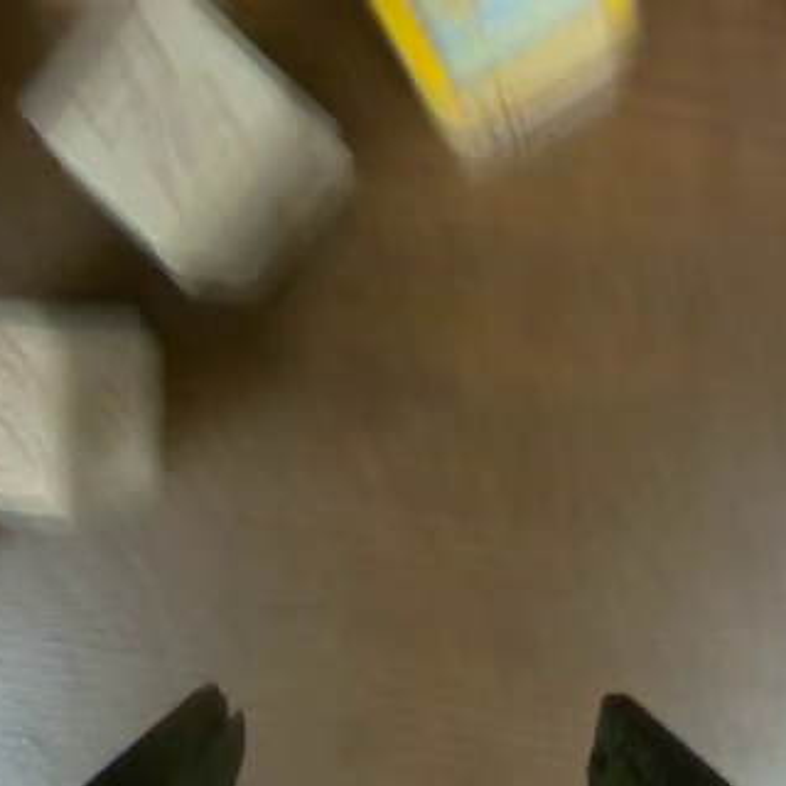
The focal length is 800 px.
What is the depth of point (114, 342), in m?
0.137
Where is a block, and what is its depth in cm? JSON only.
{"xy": [18, 379], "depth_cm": 12.4}
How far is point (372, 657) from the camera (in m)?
0.155
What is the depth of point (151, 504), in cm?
15.8
